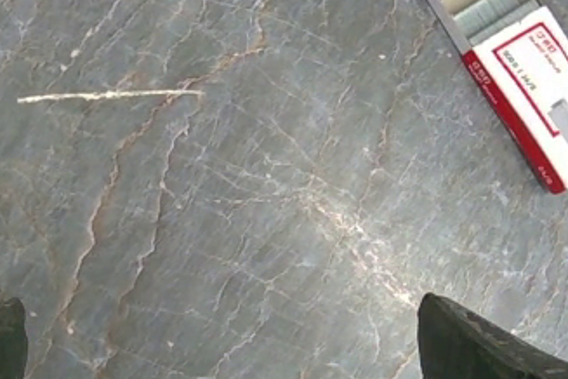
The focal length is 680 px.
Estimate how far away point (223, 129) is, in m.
0.266
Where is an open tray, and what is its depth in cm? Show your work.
Pixel: (509, 72)
Edges: (462, 57), (546, 5)
Size in pixels = sqrt((546 - 462)^2 + (57 - 5)^2) = 99 px
Physical size ≈ 4.2 cm
Depth = focal length * physical size / size in pixels = 680 * 4.2 / 99 = 28.8 cm
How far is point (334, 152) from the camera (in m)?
0.272
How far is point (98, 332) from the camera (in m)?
0.253
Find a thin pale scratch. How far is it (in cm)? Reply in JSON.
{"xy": [101, 96], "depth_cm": 26.0}
